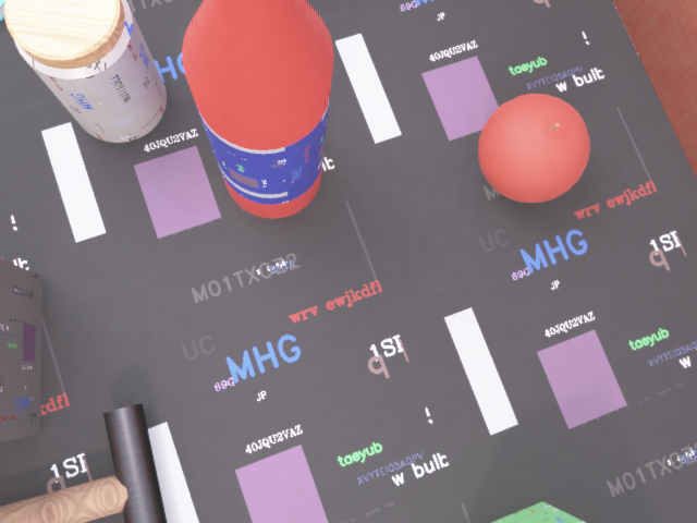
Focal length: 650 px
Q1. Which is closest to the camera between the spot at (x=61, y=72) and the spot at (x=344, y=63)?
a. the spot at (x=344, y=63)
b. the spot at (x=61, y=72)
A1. b

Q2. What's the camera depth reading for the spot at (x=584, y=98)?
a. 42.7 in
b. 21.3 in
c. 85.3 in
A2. b

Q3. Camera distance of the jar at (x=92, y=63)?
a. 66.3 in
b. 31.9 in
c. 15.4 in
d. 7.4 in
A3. c

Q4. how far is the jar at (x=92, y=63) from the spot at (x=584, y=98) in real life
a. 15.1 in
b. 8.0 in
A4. a

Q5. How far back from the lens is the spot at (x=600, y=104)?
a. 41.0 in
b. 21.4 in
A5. b

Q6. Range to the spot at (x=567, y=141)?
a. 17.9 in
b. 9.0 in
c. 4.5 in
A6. a

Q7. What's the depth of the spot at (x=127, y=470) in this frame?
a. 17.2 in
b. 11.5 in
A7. a

